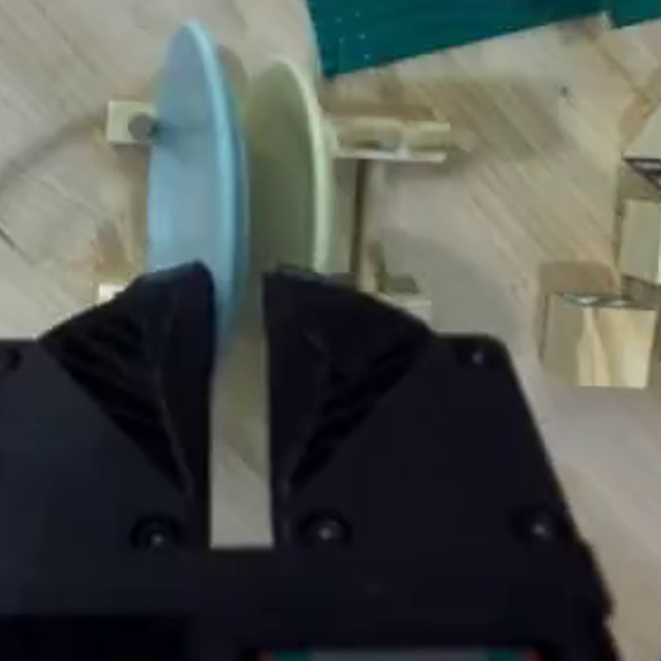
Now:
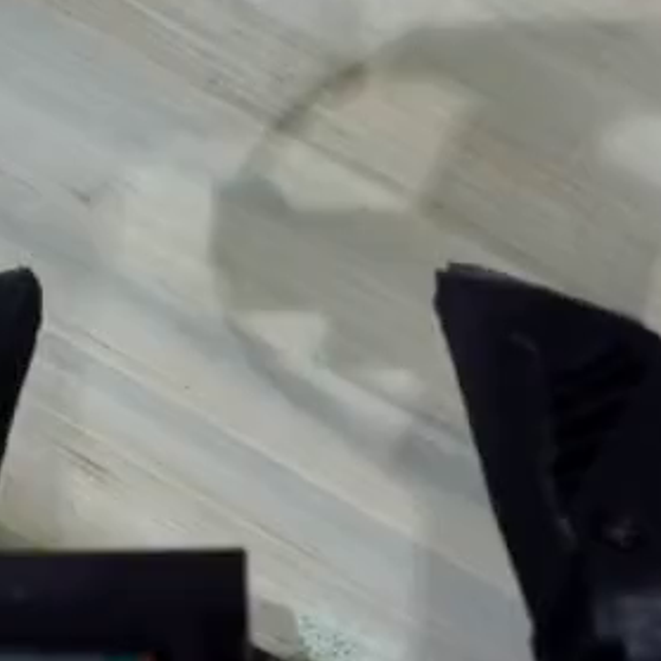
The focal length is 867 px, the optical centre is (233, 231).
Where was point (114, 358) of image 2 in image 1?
out of view
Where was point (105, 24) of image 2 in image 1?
out of view
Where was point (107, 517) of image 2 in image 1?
out of view
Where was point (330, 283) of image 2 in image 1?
out of view
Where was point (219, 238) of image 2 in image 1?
out of view
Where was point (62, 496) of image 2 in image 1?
out of view
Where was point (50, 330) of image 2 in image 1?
out of view
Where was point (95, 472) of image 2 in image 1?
out of view
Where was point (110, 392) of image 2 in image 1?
out of view
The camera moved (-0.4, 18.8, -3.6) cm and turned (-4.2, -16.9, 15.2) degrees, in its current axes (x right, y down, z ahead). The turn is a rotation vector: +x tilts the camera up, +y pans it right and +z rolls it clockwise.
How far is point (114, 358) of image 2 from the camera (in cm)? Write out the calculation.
Same point in image 1: out of view, so can't triangulate
Depth by eye ≈ 43.8 cm
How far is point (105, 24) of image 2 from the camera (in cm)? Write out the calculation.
Same point in image 1: out of view, so can't triangulate
Depth by eye ≈ 40.6 cm
